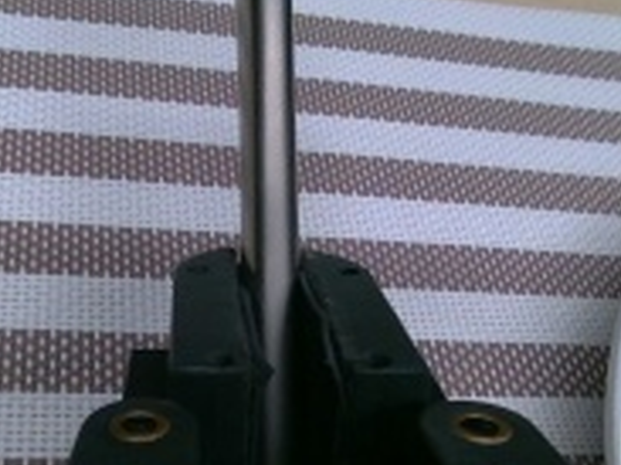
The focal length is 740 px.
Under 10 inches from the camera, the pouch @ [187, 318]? Not in this picture
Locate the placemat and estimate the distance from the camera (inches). [32, 212], 5 inches
